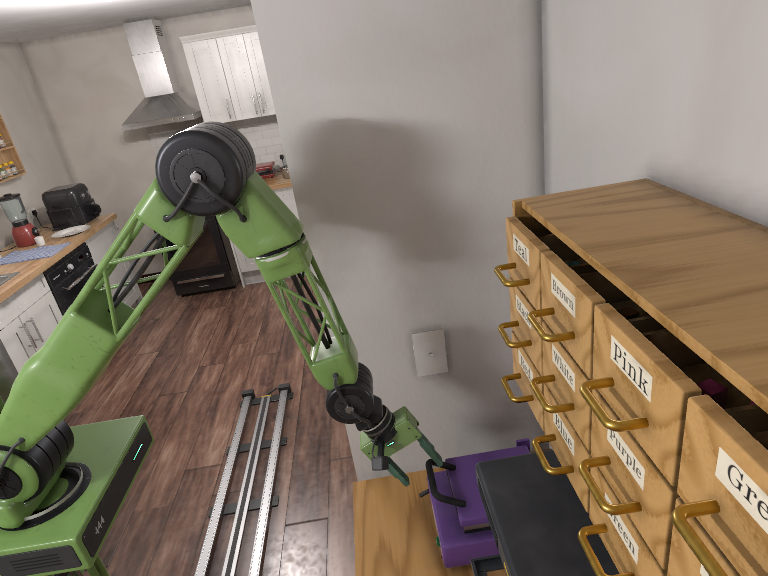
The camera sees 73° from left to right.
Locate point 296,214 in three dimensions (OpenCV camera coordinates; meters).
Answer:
(-0.782, -0.657, 4.658)

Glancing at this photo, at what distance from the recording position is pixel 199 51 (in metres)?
4.29

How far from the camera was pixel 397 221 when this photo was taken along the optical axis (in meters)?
1.08

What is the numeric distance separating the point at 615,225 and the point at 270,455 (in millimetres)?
2460

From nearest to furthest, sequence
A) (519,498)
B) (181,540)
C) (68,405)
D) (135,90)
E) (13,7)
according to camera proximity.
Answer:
(519,498) → (68,405) → (181,540) → (13,7) → (135,90)

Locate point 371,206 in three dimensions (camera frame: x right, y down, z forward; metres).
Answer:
(-0.026, -0.166, 1.065)

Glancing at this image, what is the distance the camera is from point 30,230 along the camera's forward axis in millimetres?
3771

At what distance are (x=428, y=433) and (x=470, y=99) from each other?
2.612 feet

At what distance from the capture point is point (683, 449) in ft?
1.10

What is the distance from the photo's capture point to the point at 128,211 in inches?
200.62

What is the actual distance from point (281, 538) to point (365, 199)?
69.89 inches

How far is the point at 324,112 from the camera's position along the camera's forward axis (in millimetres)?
984

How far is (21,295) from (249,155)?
121.16 inches

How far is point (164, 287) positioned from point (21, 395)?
4.61m

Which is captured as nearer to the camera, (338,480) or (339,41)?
(339,41)

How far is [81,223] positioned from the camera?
405.8 cm

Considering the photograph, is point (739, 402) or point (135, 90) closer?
point (739, 402)

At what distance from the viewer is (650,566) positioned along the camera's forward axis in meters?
0.41

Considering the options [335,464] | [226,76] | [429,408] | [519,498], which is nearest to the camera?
[519,498]

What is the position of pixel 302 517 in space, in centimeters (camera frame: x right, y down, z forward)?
(-36.4, 102.6, 233.0)

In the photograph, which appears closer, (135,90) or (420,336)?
(420,336)

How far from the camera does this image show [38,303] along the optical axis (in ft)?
10.74

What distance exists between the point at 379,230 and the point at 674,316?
758 mm
